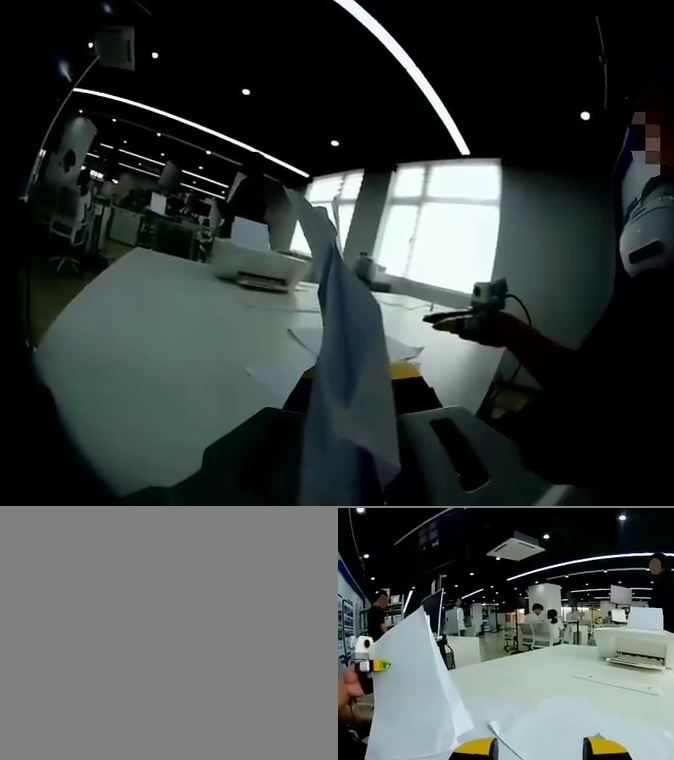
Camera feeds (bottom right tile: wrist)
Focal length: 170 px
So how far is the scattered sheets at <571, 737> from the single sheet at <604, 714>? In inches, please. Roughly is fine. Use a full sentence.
The distance of the scattered sheets at <571, 737> from the single sheet at <604, 714> is about 4 in.
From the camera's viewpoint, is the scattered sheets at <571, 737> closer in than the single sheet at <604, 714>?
Yep.
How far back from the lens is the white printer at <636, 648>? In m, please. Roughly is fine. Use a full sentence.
The z-distance from the camera to the white printer at <636, 648> is 0.58 m.
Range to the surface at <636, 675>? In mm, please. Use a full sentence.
Along the camera's viewing axis, the surface at <636, 675> is 456 mm out.
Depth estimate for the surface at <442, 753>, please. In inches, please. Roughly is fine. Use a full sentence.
Seen from the camera, the surface at <442, 753> lies at a depth of 8 in.
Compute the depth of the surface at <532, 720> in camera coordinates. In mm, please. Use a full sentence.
The estimated depth of the surface at <532, 720> from the camera is 290 mm.
